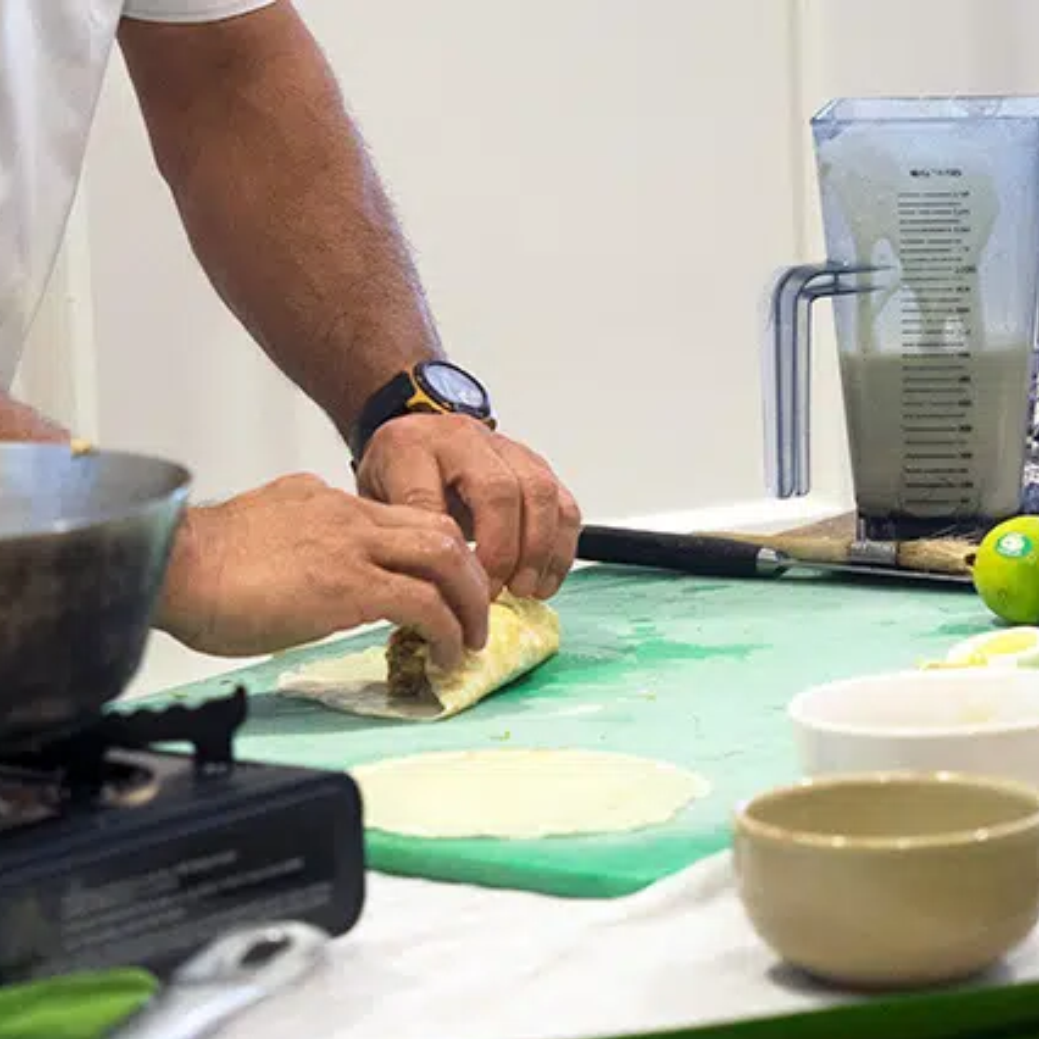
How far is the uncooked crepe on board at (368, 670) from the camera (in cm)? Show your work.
Opposite edges: (284, 695), (546, 602)
Real size ≈ 14.0 cm
Size in the image = √((546 − 284)² + (695 − 602)²) = 278 px
Focal length ≈ 4320 px
Distance from the camera = focal length × real size ÷ size in the image = 4320 × 14.0 ÷ 278 = 217.6 cm
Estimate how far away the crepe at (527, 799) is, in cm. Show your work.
Opposite edges: (359, 787), (709, 787)
Real size ≈ 15.8 cm
Size in the image = 709 − 359 = 350 px
Distance from the camera = focal length × real size ÷ size in the image = 4320 × 15.8 ÷ 350 = 195.0 cm
